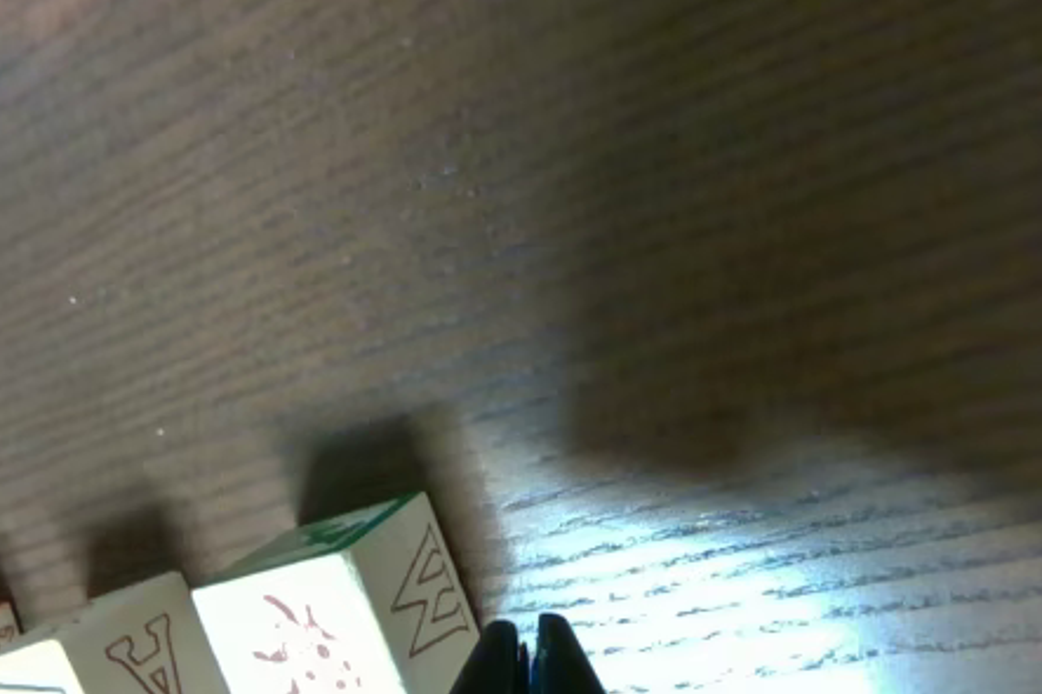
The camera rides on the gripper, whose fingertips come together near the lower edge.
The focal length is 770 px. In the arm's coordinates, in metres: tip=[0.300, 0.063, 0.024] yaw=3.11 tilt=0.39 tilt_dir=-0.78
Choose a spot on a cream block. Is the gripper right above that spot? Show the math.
Cream block: pixel (332, 631)
Going straight down, the gripper lands at: (573, 578)
Offset right in the image ~ -0.028 m
Offset up in the image ~ 0.000 m
Image right, in the arm's axes = (cos(yaw), sin(yaw)) = (cos(3.11), sin(3.11)) = (-1.000, 0.032)
Image up, in the arm's axes = (-sin(yaw), cos(yaw)) = (-0.032, -1.000)
Move = offset right * image right + offset up * image up = -0.028 * (-1.000, 0.032) + 0.000 * (-0.032, -1.000) = (0.028, -0.001) m
Goal = tip + move = (0.300, 0.063) + (0.028, -0.001) = (0.328, 0.062) m
Length of the move = sqrt(0.028**2 + (-0.001)**2) = 0.028 m
Lined up (within 0.02 m)? 0.028 >= 0.02, so no
